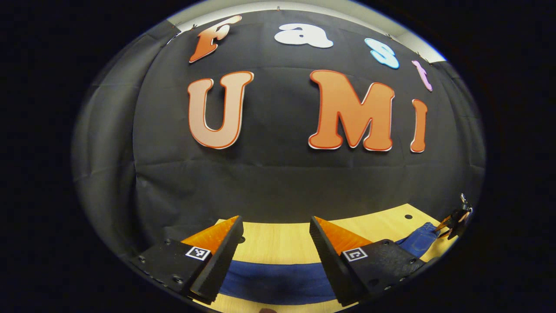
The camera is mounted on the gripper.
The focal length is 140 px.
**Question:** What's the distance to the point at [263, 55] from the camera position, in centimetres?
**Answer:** 37.1 centimetres

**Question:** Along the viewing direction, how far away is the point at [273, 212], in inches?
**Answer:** 22.5 inches

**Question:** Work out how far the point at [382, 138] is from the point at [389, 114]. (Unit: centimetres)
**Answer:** 11.7 centimetres

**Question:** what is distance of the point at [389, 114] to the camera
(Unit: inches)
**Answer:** 14.7 inches

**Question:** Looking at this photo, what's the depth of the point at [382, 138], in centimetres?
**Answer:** 41.2 centimetres

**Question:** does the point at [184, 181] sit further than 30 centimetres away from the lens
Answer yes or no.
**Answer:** Yes

